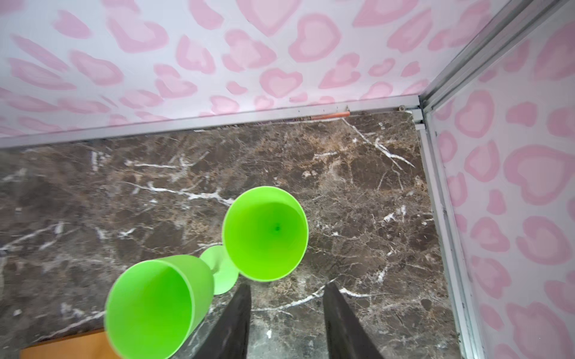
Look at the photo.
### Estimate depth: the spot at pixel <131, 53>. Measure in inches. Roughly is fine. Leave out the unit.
11

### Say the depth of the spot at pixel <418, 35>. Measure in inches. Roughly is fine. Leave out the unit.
11

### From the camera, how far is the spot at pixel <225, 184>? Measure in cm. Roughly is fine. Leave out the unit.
37

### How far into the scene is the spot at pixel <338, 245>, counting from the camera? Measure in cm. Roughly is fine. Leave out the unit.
34

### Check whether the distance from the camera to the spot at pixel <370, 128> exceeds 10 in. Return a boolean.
True

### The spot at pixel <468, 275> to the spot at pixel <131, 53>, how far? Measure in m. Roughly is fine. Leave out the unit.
0.65

